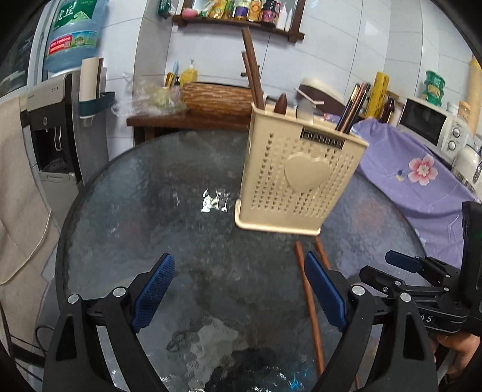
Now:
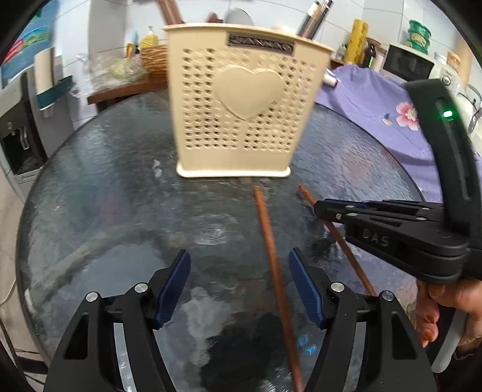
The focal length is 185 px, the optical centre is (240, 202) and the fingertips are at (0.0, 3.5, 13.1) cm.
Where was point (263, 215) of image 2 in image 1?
[299, 264]
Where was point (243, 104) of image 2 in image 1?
[300, 182]
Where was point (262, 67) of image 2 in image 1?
[319, 157]
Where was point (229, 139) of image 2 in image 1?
[283, 204]
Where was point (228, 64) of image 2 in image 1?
[297, 151]
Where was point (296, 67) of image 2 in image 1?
[342, 158]
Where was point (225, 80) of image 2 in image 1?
[292, 163]
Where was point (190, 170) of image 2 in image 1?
[247, 223]
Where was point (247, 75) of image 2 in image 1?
[308, 162]
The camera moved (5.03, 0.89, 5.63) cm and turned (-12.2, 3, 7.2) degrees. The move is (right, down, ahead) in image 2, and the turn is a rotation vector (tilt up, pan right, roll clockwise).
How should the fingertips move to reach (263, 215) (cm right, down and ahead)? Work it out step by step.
In image 1: (299, 264)
Lens distortion: too large to triangulate
Depth ≈ 17.3 cm
Right of the camera = (x - centre x) · depth / focal length = (263 - 240) · 17.3 / 185 = 2.2 cm
Down from the camera = (y - centre y) · depth / focal length = (215 - 202) · 17.3 / 185 = 1.2 cm
Offset = (right, down, depth) - fingertips = (2.2, 1.2, 17.3) - (0.0, 3.5, 13.1) = (2.2, -2.3, 4.2) cm
Is that point where the fingertips would close? no
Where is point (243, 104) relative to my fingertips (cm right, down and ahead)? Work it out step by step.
In image 1: (300, 182)
Lens distortion: noticeable, but triangulation still works here
Corrected for the turn = (300, 182) rotated by (12.2, -3, -7.2) degrees = (287, 134)
Disparity in x = 287 - 243 = 44 px
Pixels from centre = 287 - 240 = 47 px
Depth = (focal length · move right - pixels from centre · move ahead) / disparity = (185 · 5.03 - 47 · 5.63) / 44 = (930.55 - 264.61) / 44 = 665.94 / 44 = 15.1 cm
Right of the camera ≈ 0.3 cm
Down from the camera ≈ -8.9 cm
Offset = (right, down, depth) - fingertips = (0.3, -8.9, 15.1) - (0.0, 3.5, 13.1) = (0.3, -12.4, 2.0) cm
Is that point where the fingertips would close? no
